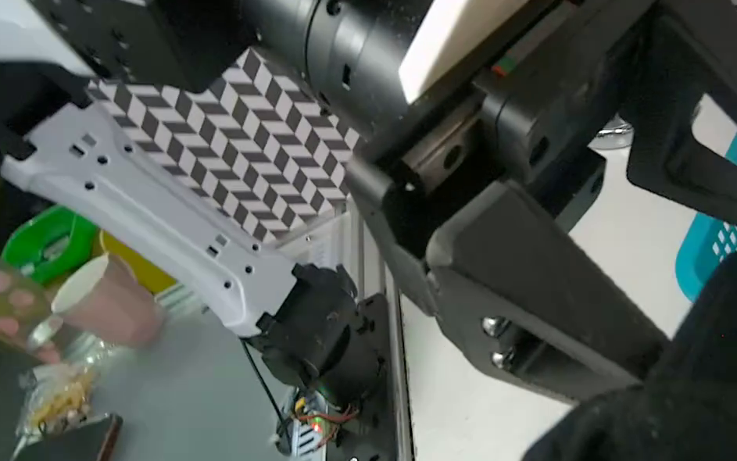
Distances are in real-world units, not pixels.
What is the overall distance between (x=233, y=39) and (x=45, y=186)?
270 millimetres

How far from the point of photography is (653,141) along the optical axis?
0.137 m

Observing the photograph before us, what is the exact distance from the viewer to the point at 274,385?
2.048ft

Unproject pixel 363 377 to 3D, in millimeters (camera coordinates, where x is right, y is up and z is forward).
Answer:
(2, -132, 528)

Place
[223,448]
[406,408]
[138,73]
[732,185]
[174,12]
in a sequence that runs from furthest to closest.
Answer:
[223,448]
[406,408]
[138,73]
[174,12]
[732,185]

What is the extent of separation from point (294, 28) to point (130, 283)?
70.5 cm

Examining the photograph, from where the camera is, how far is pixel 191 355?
2.447ft

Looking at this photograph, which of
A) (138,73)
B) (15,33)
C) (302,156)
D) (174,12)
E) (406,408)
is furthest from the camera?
(302,156)

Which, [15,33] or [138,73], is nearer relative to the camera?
[138,73]

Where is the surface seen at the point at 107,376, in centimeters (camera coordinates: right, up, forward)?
(-34.0, -18.1, 82.0)

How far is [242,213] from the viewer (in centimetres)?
80.0

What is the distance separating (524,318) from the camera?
0.331ft

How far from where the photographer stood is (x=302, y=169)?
2.468 feet

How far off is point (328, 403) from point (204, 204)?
0.213 meters

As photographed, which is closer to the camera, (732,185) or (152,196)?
(732,185)

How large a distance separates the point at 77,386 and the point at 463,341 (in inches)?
32.07

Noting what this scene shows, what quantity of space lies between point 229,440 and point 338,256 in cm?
22.1

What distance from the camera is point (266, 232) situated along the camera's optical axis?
821 mm

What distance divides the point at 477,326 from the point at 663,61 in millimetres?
81

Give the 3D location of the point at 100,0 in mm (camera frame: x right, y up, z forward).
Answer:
(-85, 71, 191)

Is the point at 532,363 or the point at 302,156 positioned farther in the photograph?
the point at 302,156

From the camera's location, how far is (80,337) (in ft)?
2.790

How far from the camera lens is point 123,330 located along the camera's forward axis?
79.2 centimetres
